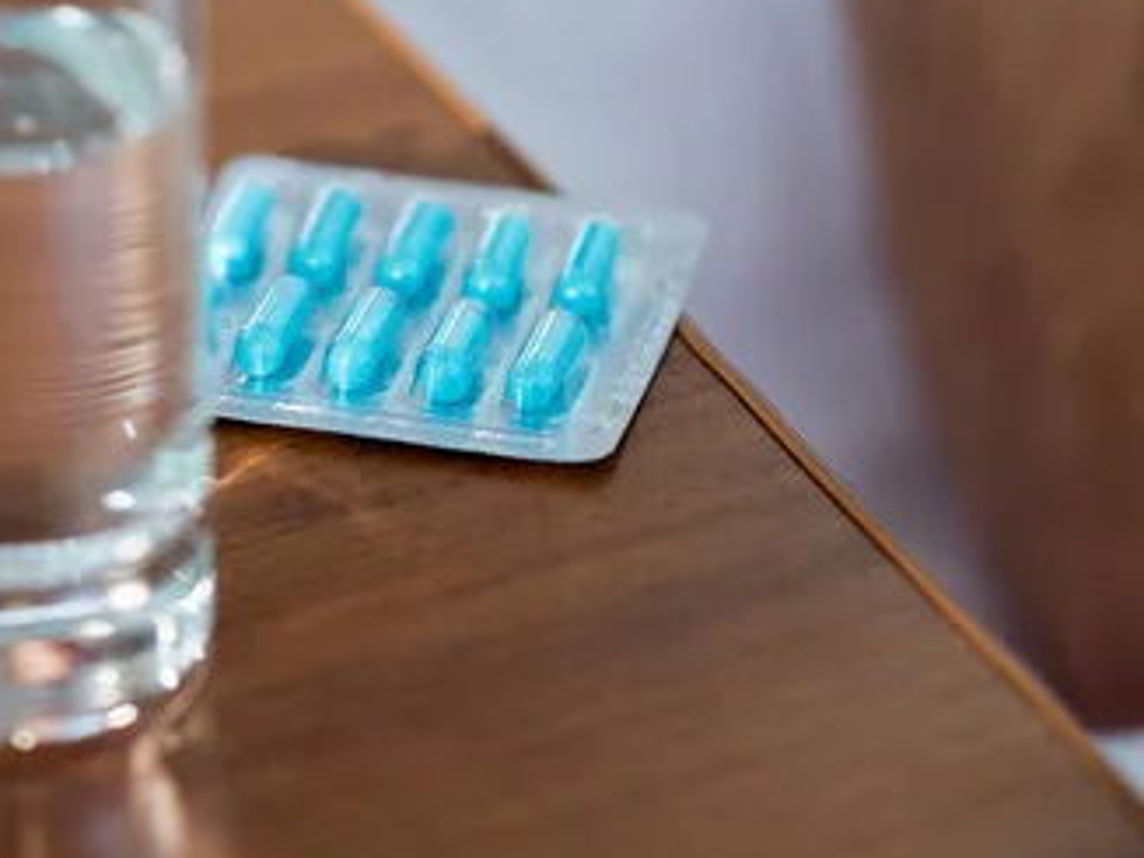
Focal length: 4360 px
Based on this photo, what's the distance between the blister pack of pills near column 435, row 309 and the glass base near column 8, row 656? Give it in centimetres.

roughly 11.7 centimetres

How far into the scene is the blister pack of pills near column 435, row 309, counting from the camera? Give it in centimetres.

roughly 74.5 centimetres

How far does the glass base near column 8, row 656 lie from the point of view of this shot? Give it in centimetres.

roughly 65.7 centimetres

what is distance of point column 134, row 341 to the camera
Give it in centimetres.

roughly 64.9 centimetres

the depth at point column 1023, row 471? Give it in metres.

roughly 1.116 metres

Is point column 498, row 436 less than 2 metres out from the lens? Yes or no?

yes

